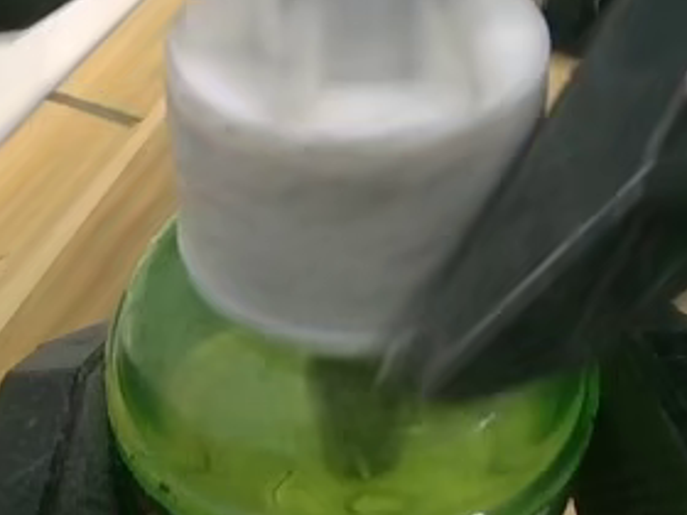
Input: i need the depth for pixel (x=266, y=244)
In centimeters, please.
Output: 6.4 cm
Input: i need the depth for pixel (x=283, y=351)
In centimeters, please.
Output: 6.5 cm
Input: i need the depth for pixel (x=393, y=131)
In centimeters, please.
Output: 5.9 cm
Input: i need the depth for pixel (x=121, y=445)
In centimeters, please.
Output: 7.4 cm
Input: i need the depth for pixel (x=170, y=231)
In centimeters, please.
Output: 7.5 cm
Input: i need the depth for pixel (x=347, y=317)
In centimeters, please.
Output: 6.5 cm
